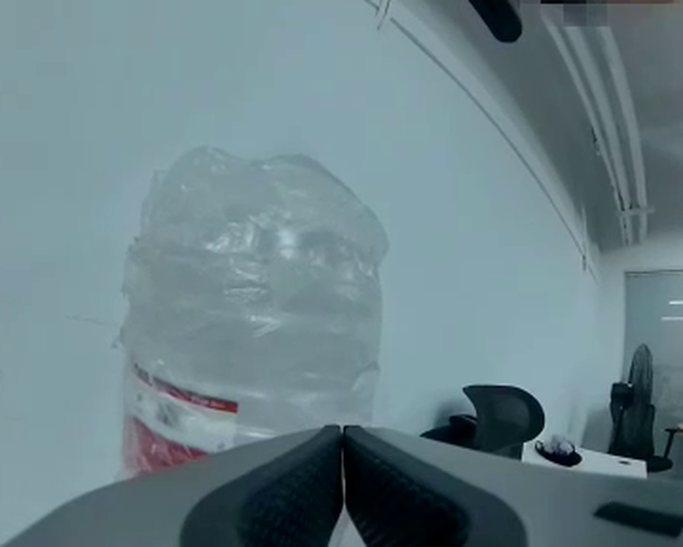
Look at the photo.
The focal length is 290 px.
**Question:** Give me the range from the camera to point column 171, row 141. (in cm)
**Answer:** Approximately 35.5 cm.

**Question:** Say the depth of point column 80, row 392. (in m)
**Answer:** Looks like 0.258 m.

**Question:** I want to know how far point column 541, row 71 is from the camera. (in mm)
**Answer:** 1337 mm or so.

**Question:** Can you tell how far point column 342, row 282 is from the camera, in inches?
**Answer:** I'd estimate 8.0 in.

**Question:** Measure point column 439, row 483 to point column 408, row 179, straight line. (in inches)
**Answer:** About 26.4 in, straight-line.

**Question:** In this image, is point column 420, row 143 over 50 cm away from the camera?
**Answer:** yes

